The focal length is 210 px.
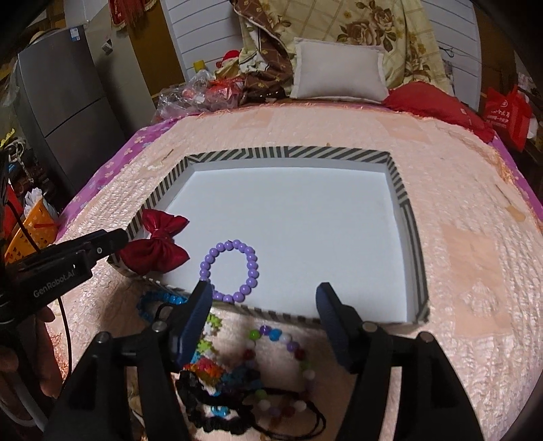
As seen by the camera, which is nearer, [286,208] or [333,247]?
[333,247]

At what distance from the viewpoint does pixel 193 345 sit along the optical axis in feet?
0.25

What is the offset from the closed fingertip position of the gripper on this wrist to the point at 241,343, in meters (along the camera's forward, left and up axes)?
(0.027, 0.018, -0.058)

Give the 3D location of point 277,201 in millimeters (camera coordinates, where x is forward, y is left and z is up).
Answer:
(258, -19, 38)

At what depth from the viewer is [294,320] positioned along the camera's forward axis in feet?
0.45

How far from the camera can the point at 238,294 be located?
0.18m

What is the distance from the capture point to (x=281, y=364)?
0.14 meters

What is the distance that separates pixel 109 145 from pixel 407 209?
62.60 inches

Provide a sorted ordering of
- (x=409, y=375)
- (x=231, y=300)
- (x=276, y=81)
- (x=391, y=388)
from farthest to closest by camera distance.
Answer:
(x=276, y=81), (x=231, y=300), (x=391, y=388), (x=409, y=375)

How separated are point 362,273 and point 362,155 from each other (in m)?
0.17

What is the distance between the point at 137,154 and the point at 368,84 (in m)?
0.89

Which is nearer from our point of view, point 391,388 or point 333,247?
point 391,388

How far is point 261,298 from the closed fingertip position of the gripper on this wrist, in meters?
0.06

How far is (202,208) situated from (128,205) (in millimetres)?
202

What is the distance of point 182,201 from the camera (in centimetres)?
30.3

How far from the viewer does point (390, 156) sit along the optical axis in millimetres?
224

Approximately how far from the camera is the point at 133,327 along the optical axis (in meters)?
0.18

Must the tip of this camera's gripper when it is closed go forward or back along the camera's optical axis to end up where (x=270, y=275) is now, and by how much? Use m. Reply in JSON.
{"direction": "forward", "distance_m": 0.064}

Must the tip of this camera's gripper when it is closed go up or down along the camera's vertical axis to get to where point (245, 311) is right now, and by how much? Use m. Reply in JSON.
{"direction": "down", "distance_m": 0.026}

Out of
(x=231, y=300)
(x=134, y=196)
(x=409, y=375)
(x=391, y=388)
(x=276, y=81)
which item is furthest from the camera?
(x=276, y=81)

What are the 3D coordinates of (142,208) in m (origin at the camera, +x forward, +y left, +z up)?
(0.261, 0.171, 0.033)

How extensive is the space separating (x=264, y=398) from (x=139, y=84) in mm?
1760

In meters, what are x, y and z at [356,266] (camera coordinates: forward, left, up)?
(0.180, -0.089, -0.033)

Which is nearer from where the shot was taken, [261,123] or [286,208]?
[286,208]

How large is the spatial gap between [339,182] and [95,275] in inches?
15.31

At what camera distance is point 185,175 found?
336 millimetres

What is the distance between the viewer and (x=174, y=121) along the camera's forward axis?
720 mm
